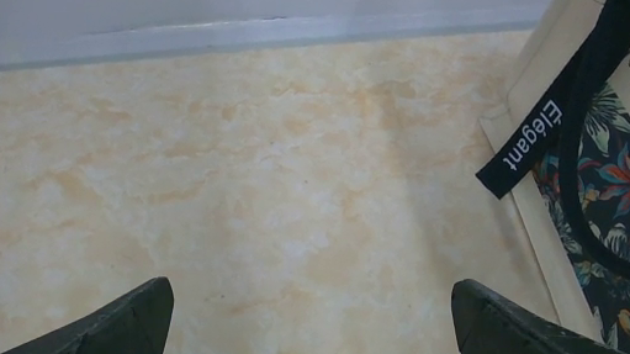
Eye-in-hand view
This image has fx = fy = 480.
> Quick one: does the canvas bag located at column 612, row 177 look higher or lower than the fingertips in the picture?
higher
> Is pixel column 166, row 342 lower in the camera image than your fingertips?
yes
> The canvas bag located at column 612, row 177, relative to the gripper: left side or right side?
right
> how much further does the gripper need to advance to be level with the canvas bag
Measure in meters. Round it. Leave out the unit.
0.20
